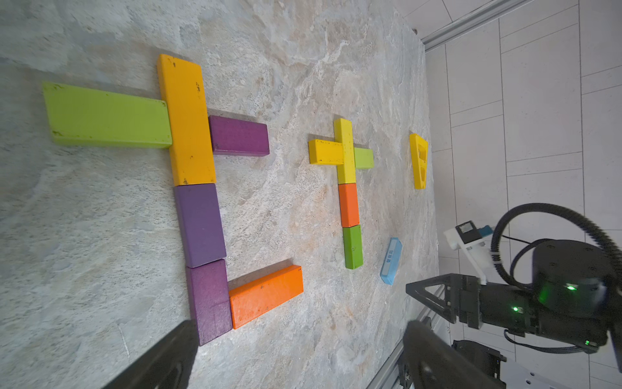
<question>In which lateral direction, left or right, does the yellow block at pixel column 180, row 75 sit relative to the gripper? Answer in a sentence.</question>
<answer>The yellow block at pixel column 180, row 75 lies to the gripper's left.</answer>
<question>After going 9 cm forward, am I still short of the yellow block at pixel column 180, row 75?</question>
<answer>yes</answer>
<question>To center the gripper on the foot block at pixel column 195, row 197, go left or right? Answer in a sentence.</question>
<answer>Measured against the claw, the foot block at pixel column 195, row 197 lies left.</answer>
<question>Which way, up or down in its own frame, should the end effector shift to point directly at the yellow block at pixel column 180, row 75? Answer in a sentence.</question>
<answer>For pointing at the yellow block at pixel column 180, row 75, the required vertical shift in the gripper's frame is up.</answer>
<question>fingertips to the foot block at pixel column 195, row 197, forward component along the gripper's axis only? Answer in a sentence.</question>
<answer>The along-axis distance from the fingertips to the foot block at pixel column 195, row 197 works out to 9.1 cm.</answer>
